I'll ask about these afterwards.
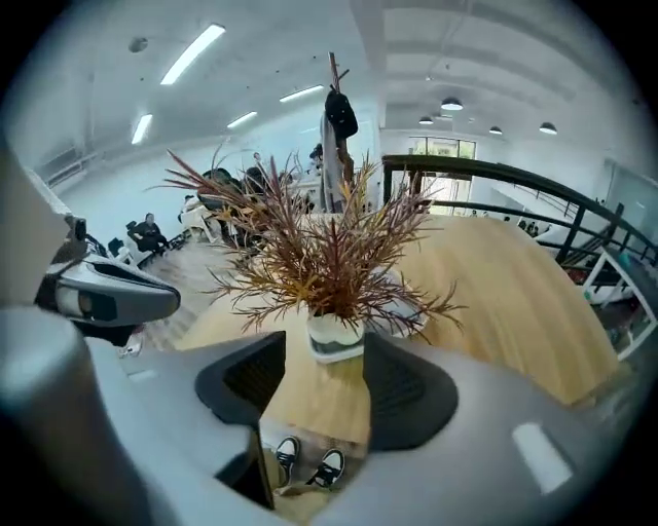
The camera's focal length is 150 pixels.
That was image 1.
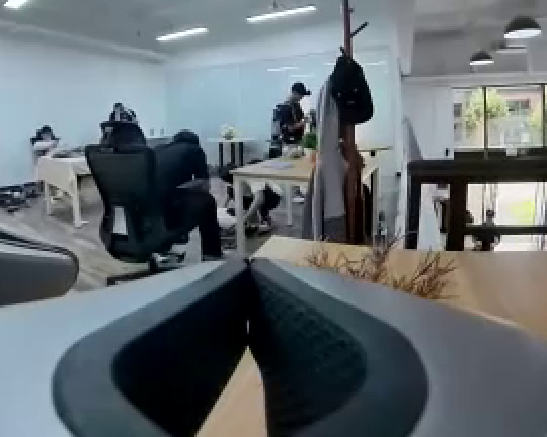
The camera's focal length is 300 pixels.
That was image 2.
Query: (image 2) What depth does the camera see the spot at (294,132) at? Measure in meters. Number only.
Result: 3.640
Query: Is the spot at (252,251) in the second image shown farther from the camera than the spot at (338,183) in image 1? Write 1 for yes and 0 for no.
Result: 1
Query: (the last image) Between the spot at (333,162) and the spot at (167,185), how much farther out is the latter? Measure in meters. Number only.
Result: 0.576
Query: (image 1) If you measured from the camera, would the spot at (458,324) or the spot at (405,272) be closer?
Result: spot at (458,324)
